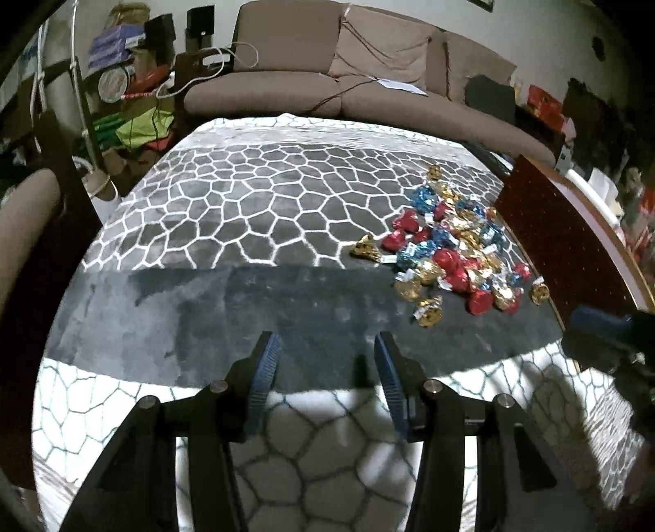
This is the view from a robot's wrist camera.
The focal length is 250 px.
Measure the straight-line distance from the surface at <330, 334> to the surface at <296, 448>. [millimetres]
about 75mm
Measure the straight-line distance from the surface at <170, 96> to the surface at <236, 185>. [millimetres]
about 938mm
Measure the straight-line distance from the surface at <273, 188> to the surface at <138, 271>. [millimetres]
about 160mm
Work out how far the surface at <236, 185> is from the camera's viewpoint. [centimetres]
about 25.4cm
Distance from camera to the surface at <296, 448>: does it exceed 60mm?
yes
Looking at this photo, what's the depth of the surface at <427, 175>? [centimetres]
about 32.0cm
